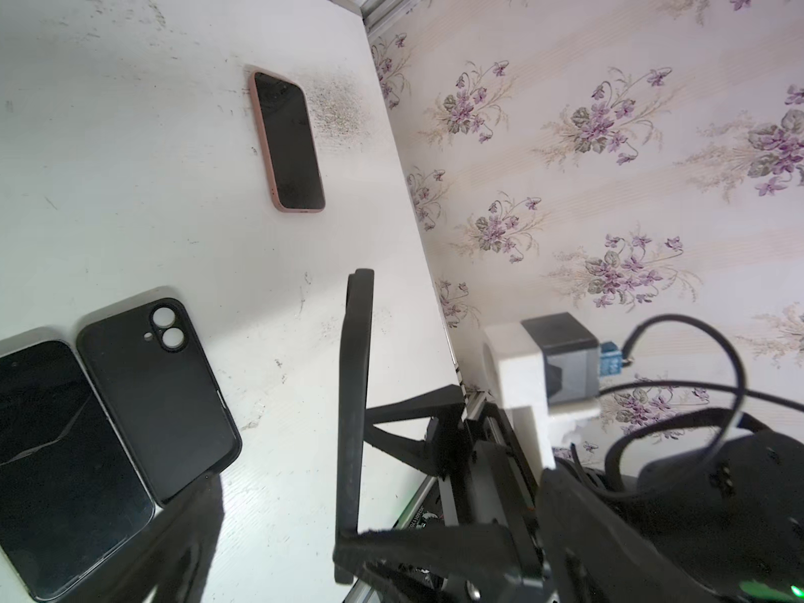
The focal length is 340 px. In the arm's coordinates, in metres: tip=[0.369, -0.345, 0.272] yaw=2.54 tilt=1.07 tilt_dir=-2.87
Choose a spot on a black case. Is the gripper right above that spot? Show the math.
Black case: pixel (157, 388)
Going straight down, the gripper lands at: (127, 433)
Offset right in the image ≈ 0.016 m
Offset up in the image ≈ 0.032 m
Image right, in the arm's axes = (cos(yaw), sin(yaw)) = (cos(2.54), sin(2.54)) = (-0.824, 0.566)
Image up, in the arm's axes = (-sin(yaw), cos(yaw)) = (-0.566, -0.824)
Move = offset right × image right + offset up × image up = 0.016 × (-0.824, 0.566) + 0.032 × (-0.566, -0.824) = (-0.031, -0.017) m
Target = tip + move = (0.369, -0.345) + (-0.031, -0.017) = (0.338, -0.362) m
Length of the move = √((-0.031)² + (-0.017)²) = 0.035 m
Lined up (within 0.02 m)? 0.035 ≥ 0.02, so no
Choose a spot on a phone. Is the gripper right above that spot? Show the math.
Phone: pixel (285, 130)
Going straight down, the gripper lands at: (127, 433)
Offset right in the image ≈ 0.102 m
Offset up in the image ≈ 0.311 m
Image right, in the arm's axes = (cos(yaw), sin(yaw)) = (cos(2.54), sin(2.54)) = (-0.824, 0.566)
Image up, in the arm's axes = (-sin(yaw), cos(yaw)) = (-0.566, -0.824)
Move = offset right × image right + offset up × image up = 0.102 × (-0.824, 0.566) + 0.311 × (-0.566, -0.824) = (-0.260, -0.199) m
Target = tip + move = (0.369, -0.345) + (-0.260, -0.199) = (0.109, -0.544) m
Length of the move = √((-0.260)² + (-0.199)²) = 0.327 m
Lined up (within 0.02 m)? 0.327 ≥ 0.02, so no
